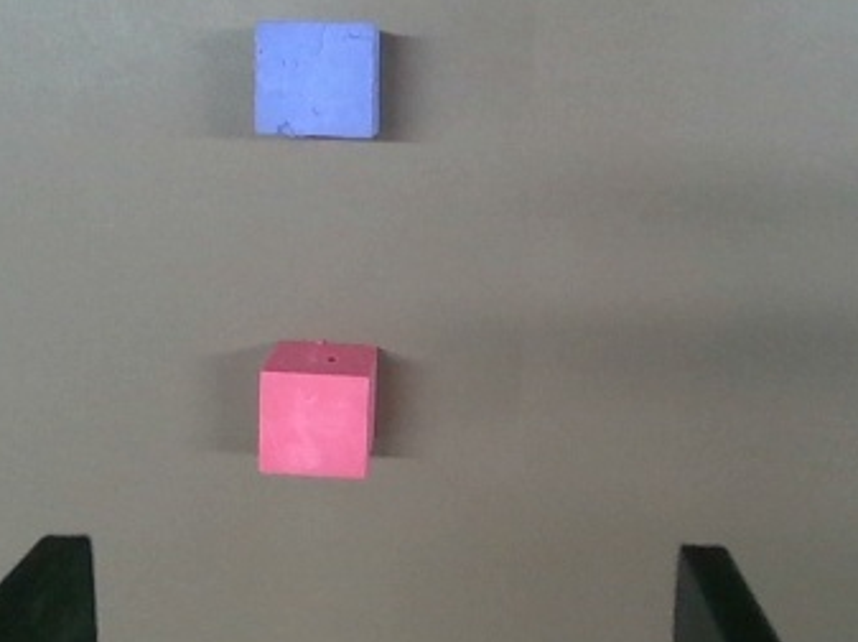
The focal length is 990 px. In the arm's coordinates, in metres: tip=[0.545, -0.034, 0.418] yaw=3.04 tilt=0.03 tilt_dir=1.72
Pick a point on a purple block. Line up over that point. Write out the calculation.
Purple block: at (314, 64)
Spot straight below the gripper: (427, 251)
Offset right in the picture ≈ -0.055 m
Offset up in the picture ≈ 0.107 m
Picture right, in the arm's axes = (cos(yaw), sin(yaw)) = (cos(3.04), sin(3.04)) = (-0.995, 0.101)
Picture up, in the arm's axes = (-sin(yaw), cos(yaw)) = (-0.101, -0.995)
Move = offset right × picture right + offset up × picture up = -0.055 × (-0.995, 0.101) + 0.107 × (-0.101, -0.995) = (0.044, -0.112) m
New position = tip + move = (0.545, -0.034) + (0.044, -0.112) = (0.589, -0.146) m
Distance to move = √(0.044² + (-0.112)²) = 0.120 m
Already lined up (within 0.02 m)? 0.120 ≥ 0.02, so no
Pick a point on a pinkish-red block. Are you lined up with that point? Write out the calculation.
Pinkish-red block: at (319, 388)
Spot straight below the gripper: (427, 251)
Offset right in the picture ≈ -0.060 m
Offset up in the picture ≈ -0.066 m
Picture right, in the arm's axes = (cos(yaw), sin(yaw)) = (cos(3.04), sin(3.04)) = (-0.995, 0.101)
Picture up, in the arm's axes = (-sin(yaw), cos(yaw)) = (-0.101, -0.995)
Move = offset right × picture right + offset up × picture up = -0.060 × (-0.995, 0.101) + (-0.066) × (-0.101, -0.995) = (0.066, 0.060) m
New position = tip + move = (0.545, -0.034) + (0.066, 0.060) = (0.611, 0.026) m
Distance to move = √(0.066² + 0.060²) = 0.089 m
Lined up (within 0.02 m)? 0.089 ≥ 0.02, so no
